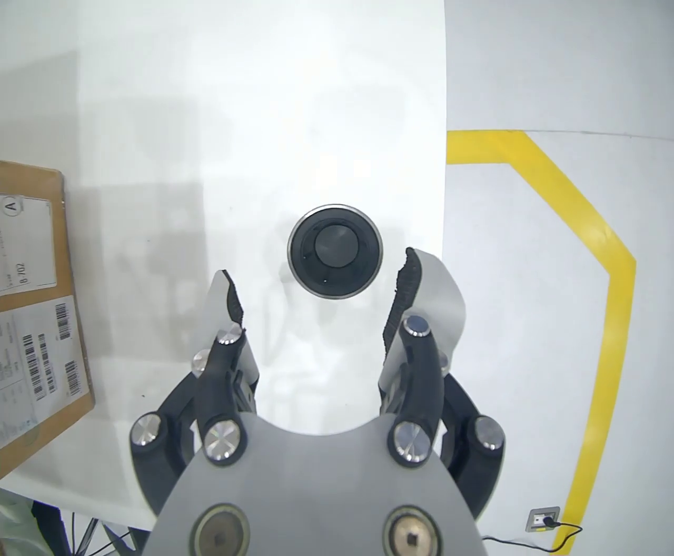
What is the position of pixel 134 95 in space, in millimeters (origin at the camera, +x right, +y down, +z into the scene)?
(-161, -144, 195)

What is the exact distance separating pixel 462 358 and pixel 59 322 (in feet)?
3.092

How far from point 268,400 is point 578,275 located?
1.012m

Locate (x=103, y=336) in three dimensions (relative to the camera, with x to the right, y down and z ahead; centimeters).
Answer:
(-21.5, 6.6, 23.1)

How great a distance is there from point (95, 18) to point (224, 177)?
187mm

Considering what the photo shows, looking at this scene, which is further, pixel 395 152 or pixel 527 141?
pixel 527 141

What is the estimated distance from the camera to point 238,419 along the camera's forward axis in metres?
0.061

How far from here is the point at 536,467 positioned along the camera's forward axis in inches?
32.12

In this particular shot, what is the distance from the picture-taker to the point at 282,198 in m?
0.198

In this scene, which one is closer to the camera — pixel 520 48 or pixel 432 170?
pixel 432 170

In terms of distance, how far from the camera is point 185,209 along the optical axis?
207 mm

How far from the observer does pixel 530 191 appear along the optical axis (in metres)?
0.734

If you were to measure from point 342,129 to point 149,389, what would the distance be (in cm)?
29.3

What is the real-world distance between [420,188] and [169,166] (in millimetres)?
202

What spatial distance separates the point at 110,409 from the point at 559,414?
1223 mm

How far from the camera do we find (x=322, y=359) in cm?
21.6

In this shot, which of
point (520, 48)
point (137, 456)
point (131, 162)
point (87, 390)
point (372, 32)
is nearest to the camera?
point (137, 456)

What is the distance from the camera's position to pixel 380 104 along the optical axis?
18.1cm

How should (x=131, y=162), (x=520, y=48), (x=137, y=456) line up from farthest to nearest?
(x=520, y=48) > (x=131, y=162) > (x=137, y=456)

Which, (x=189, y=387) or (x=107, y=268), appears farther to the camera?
(x=107, y=268)

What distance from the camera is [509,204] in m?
0.745

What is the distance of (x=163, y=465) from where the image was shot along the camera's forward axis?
0.061m

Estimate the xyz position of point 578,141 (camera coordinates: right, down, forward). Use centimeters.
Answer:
(78.1, -39.6, 70.3)
